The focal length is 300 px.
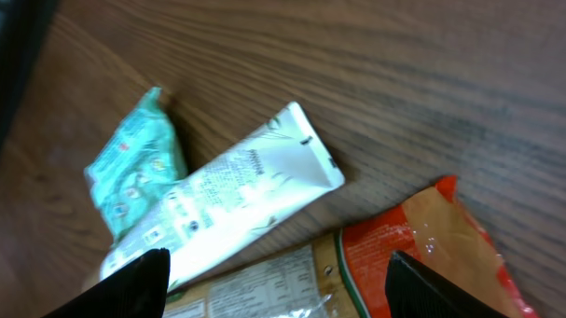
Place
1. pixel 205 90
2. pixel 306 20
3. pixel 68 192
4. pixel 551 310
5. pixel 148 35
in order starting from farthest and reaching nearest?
pixel 68 192, pixel 148 35, pixel 205 90, pixel 306 20, pixel 551 310

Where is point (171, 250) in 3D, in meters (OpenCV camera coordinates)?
(-0.077, 0.062, 0.205)

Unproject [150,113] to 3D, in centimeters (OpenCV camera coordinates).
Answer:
(-9.9, -3.4, 22.3)

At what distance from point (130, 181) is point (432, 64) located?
0.230 metres

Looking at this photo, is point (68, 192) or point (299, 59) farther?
point (68, 192)

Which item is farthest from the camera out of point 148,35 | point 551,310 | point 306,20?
point 148,35

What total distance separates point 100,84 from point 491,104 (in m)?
0.331

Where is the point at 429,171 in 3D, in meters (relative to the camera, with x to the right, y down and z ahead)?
(0.086, 0.007, 0.179)

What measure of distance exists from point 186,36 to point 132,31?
69mm

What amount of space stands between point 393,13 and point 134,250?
0.234 m

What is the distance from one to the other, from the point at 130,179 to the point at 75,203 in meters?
0.118

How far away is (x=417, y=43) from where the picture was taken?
185 mm

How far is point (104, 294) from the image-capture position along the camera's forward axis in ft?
0.211

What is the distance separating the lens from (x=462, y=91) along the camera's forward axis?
0.175 m

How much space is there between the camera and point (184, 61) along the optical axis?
257mm

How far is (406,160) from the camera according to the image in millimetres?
185

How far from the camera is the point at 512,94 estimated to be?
166 millimetres

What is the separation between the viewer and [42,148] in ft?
1.092

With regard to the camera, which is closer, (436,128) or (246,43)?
(436,128)

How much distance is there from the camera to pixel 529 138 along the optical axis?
0.162 metres

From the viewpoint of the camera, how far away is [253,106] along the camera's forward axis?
22.8 centimetres

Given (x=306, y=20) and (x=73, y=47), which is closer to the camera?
(x=306, y=20)

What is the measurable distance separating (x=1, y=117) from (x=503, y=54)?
49.1 cm
